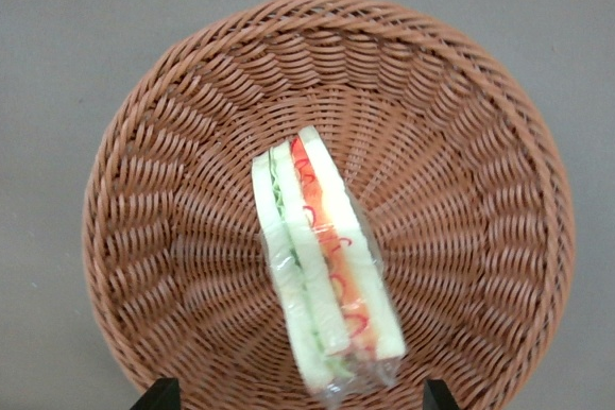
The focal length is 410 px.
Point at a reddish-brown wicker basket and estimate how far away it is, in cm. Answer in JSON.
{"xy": [471, 206], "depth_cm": 27.9}
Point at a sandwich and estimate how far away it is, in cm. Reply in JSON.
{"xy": [324, 280], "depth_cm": 19.0}
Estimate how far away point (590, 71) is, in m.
0.28
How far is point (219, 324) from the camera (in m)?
0.30
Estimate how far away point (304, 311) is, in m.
0.19
